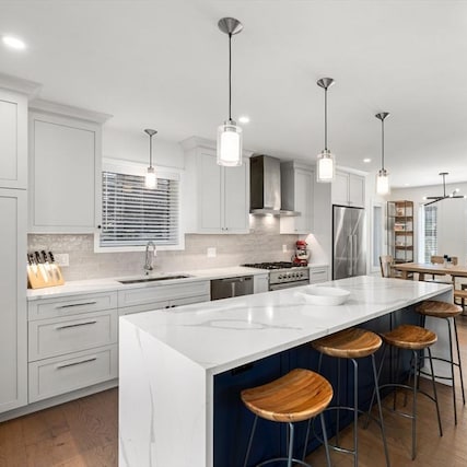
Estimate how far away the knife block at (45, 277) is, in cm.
285.0
